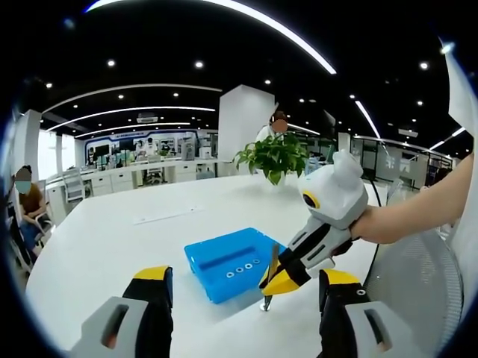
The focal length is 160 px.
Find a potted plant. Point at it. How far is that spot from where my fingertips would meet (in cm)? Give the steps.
Where the fingertips would meet: pixel (252, 267), depth ≈ 11.6 cm
Potted plant: pixel (276, 156), depth ≈ 69.9 cm
Ahead = object depth - fingertip depth = 69.9 - 11.6 = 58.3 cm
Right of the fingertips ≈ 12.9 cm
Down from the fingertips ≈ -23.0 cm
Distance = sqrt(ahead^2 + right^2 + down^2) = sqrt(58.3^2 + 12.9^2 + (-23.0)^2) = 64.0 cm
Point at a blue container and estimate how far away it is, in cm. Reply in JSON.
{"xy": [229, 264], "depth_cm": 30.3}
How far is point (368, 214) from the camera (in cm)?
14.6
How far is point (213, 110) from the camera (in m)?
4.694
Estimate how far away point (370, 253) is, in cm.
30.7
